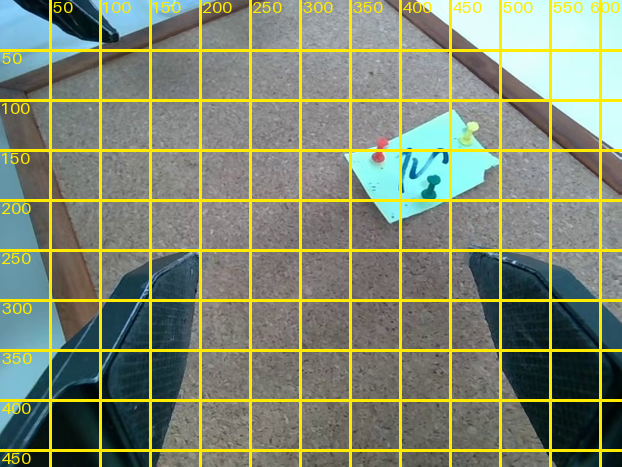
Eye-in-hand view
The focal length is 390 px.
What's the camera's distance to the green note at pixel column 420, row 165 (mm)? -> About 217 millimeters.
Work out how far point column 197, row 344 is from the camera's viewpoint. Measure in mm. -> About 175 millimeters.
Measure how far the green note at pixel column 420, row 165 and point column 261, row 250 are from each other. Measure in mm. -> About 102 millimeters.
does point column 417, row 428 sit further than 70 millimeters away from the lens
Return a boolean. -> True
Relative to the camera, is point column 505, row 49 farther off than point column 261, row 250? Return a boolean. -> True
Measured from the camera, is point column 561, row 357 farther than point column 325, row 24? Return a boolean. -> False
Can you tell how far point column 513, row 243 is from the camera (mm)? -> About 193 millimeters.
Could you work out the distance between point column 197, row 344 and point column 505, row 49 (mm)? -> About 282 millimeters.
